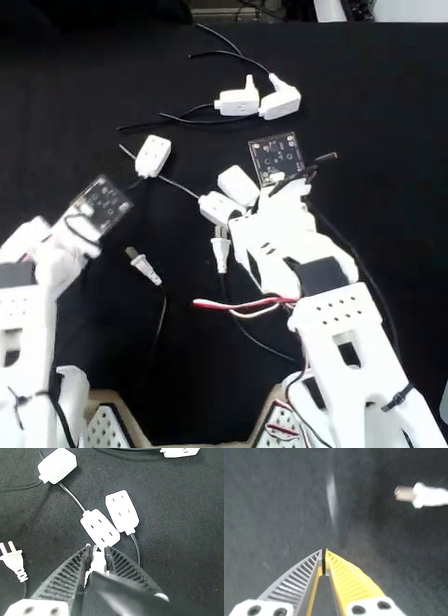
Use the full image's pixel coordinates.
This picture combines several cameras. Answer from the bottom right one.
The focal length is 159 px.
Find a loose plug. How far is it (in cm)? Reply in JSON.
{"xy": [423, 495], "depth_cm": 12.9}
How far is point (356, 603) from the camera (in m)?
0.072
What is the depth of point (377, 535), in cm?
15.3
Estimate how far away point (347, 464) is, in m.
0.159
